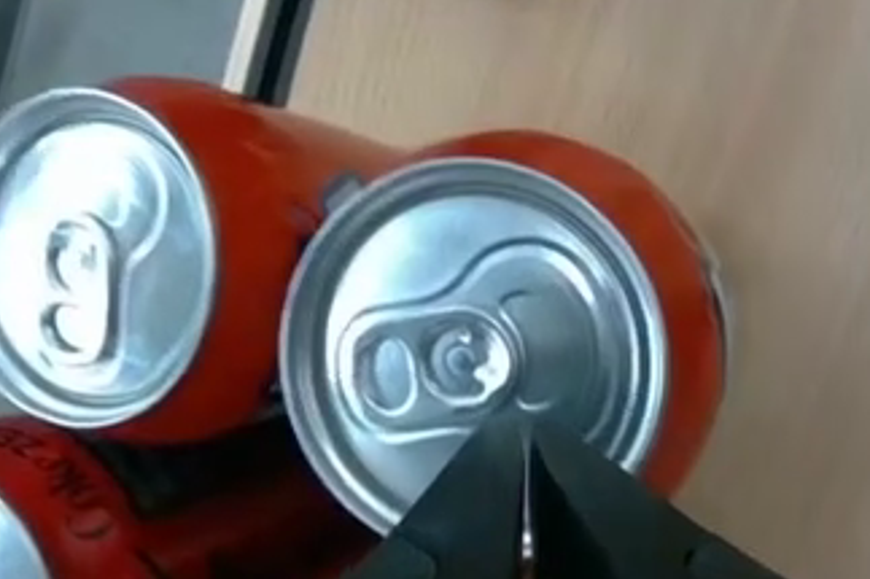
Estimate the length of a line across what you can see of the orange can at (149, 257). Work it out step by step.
True span: about 5.8 cm
Endpoints: (92, 426), (207, 87)
Apparent span = sqrt((207 - 92)^2 + (426 - 87)^2) = 358 px
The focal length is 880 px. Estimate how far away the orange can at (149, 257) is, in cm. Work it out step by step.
Distance from the camera = focal length * true span / apparent span = 880 * 5.8 / 358 = 14.3 cm
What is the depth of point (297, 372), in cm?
11.9
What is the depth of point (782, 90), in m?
0.214
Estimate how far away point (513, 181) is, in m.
0.111
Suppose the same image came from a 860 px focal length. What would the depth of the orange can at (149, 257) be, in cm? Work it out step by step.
Distance from the camera = focal length * true span / apparent span = 860 * 5.8 / 358 = 13.9 cm
